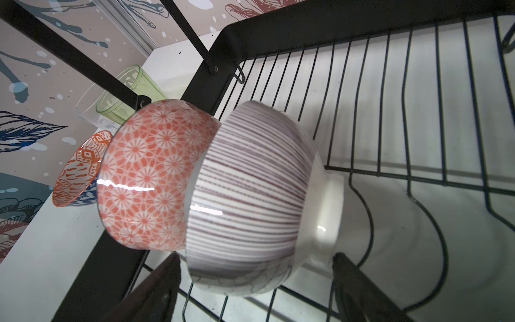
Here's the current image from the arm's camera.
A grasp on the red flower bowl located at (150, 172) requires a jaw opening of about 5 centimetres.
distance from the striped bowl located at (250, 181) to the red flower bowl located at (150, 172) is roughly 7 centimetres
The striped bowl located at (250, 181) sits 7 centimetres from the camera.
